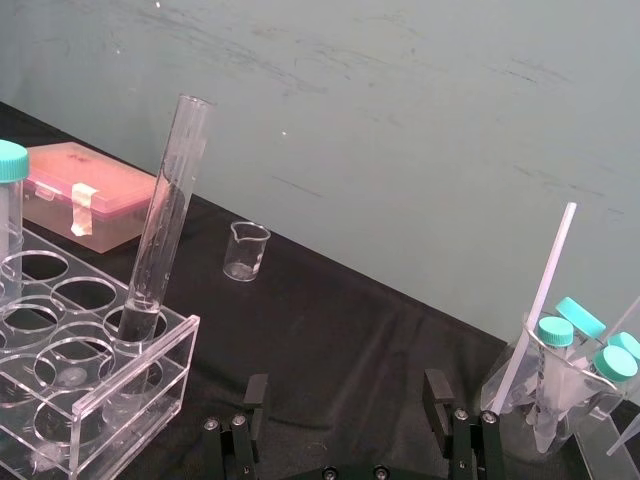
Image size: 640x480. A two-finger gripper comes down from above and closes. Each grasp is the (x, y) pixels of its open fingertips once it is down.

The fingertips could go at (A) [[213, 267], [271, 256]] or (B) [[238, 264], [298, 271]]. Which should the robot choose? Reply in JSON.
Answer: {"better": "A", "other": "finger_hits_object"}

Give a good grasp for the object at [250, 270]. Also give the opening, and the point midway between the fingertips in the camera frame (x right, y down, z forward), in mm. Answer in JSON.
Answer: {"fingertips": [[213, 257], [271, 265]], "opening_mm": 57, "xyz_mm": [-79, 15, 387]}

